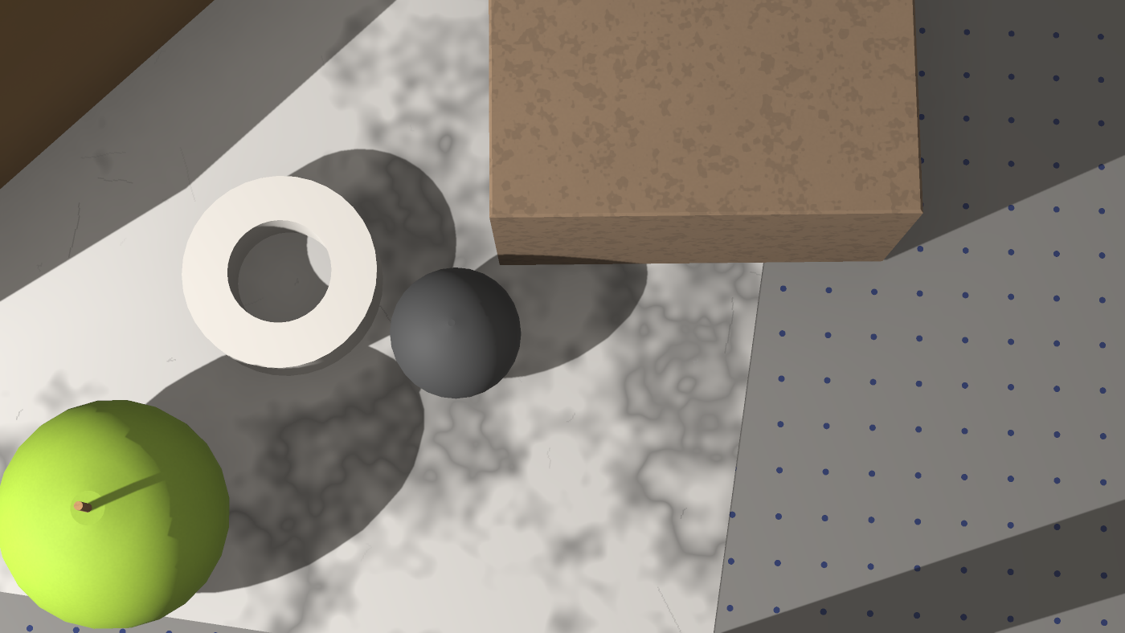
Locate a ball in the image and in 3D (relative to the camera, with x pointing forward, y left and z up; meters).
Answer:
(455, 332), at (0.566, 0.032, -0.005)

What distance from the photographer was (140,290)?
609 millimetres

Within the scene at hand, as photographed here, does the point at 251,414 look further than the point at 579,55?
Yes

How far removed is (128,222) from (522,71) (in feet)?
0.493

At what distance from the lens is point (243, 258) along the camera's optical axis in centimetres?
61.0

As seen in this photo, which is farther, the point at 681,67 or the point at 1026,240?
the point at 1026,240

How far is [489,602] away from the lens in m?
0.593

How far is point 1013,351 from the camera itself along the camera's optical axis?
0.604 meters

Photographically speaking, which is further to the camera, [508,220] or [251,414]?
[251,414]

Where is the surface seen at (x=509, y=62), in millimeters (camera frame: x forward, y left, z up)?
(543, 15, 72)

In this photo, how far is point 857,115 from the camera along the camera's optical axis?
1.773 ft

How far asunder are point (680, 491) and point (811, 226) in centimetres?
9.8

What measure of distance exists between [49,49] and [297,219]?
0.292 feet

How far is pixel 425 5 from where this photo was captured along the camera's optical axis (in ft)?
2.045

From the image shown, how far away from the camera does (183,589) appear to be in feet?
1.820

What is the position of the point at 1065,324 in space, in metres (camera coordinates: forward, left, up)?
(0.606, -0.158, -0.002)

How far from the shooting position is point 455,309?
568 millimetres
